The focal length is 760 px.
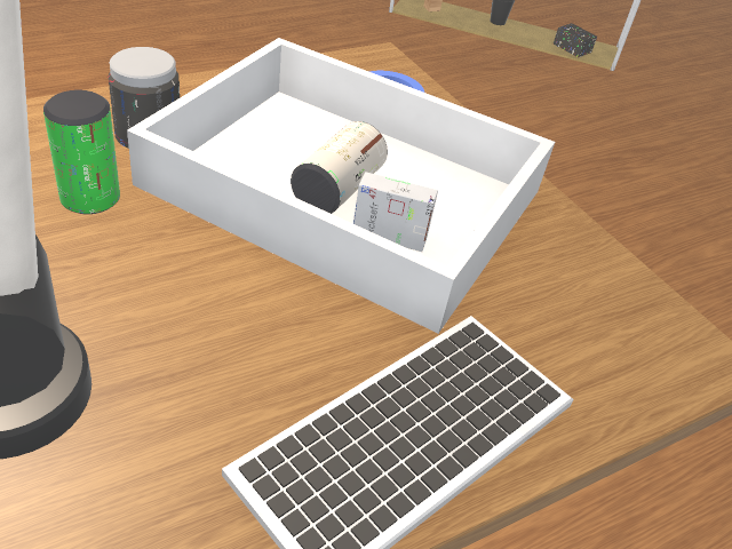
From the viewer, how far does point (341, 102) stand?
1026mm

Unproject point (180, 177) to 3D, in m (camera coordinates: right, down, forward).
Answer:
(-0.205, -0.107, 0.829)

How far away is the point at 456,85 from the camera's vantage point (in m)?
2.45

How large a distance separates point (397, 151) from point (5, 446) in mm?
600

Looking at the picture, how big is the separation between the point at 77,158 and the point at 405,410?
42.5 cm

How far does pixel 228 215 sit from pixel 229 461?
29.8 cm

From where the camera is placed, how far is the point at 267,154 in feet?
3.12

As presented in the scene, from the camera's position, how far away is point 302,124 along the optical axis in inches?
39.94

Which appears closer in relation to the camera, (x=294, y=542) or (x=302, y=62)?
(x=294, y=542)

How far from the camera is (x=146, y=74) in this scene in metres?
0.86

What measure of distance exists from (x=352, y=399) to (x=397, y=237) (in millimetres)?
237

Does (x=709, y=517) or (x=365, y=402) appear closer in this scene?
(x=365, y=402)

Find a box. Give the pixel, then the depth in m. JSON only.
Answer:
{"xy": [395, 209], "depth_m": 0.822}

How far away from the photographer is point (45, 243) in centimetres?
78.9

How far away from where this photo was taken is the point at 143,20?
2.52 metres

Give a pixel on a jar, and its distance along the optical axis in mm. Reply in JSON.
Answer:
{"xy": [140, 86], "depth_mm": 863}

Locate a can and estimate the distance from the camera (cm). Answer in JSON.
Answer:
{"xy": [82, 151], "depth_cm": 77.1}

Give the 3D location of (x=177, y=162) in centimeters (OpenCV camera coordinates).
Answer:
(-20.5, -12.1, 81.7)

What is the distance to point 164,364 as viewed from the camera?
27.26 inches

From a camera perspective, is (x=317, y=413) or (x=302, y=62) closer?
(x=317, y=413)

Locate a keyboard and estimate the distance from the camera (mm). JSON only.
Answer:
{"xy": [396, 444], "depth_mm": 641}
